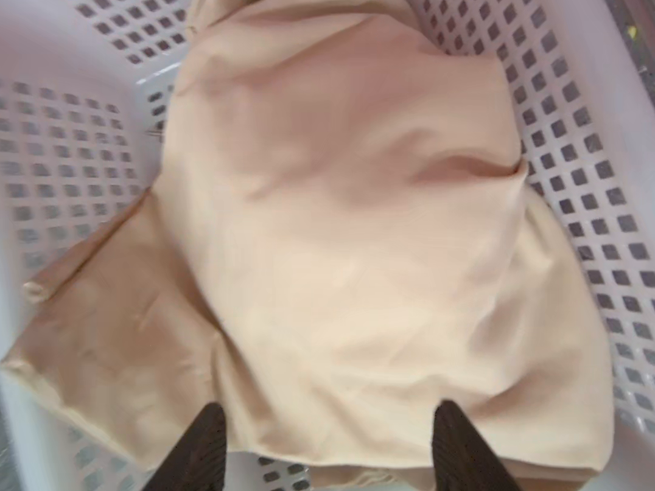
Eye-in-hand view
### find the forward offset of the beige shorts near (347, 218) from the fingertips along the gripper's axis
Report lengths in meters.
0.095 m

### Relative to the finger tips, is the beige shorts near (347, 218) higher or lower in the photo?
higher

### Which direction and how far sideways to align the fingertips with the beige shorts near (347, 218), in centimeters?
right 1.2 cm

